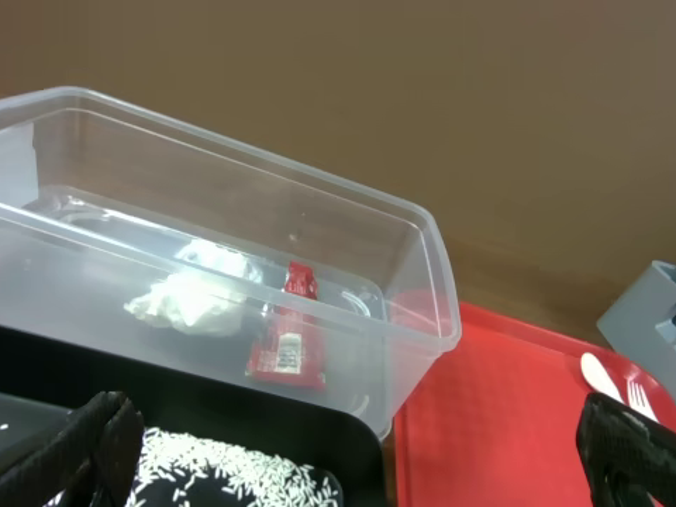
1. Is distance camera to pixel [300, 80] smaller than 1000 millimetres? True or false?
true
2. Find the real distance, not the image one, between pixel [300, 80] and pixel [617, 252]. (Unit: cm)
Approximately 51.9 centimetres.
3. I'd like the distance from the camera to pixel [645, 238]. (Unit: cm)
Looks like 64.8 centimetres.
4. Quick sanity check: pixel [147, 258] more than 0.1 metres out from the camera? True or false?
true
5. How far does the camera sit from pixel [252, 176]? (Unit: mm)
Maybe 389 millimetres.
